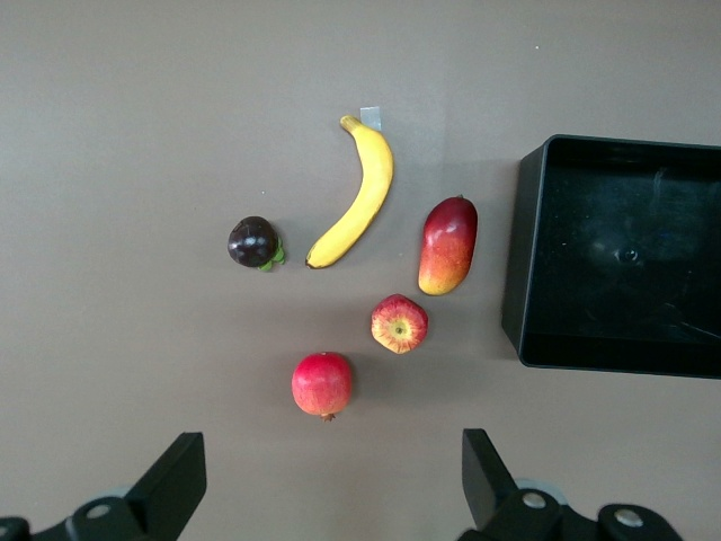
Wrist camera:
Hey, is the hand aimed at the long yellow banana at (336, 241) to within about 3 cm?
Nope

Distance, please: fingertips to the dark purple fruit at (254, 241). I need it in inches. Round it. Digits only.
15

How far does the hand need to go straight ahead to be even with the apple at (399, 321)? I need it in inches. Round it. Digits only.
14

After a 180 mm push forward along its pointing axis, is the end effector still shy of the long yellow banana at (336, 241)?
Yep

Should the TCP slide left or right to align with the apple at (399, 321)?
right

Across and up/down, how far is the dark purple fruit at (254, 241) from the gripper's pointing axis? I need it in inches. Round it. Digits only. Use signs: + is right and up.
(-5, 3)

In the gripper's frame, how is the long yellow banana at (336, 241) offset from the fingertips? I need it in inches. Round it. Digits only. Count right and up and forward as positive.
(-1, 3, 15)

